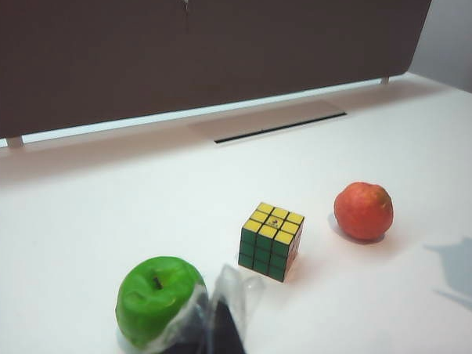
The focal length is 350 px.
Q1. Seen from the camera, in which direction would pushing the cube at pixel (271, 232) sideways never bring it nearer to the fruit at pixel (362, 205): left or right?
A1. Left

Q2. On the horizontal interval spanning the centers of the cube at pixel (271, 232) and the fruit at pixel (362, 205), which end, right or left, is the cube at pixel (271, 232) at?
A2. Left

